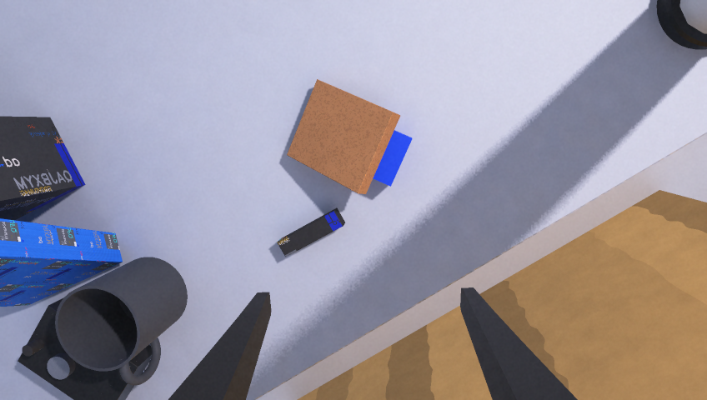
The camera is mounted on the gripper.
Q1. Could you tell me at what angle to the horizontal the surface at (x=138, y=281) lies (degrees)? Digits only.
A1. 90

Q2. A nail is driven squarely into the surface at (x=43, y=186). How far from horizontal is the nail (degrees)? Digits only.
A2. 0

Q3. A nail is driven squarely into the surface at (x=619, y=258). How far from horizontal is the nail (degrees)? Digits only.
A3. 0

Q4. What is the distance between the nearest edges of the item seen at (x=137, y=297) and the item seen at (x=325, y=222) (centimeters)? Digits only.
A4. 13

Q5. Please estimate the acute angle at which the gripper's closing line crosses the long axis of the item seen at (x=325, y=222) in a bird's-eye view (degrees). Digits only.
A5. 28

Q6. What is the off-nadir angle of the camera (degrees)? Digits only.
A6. 11

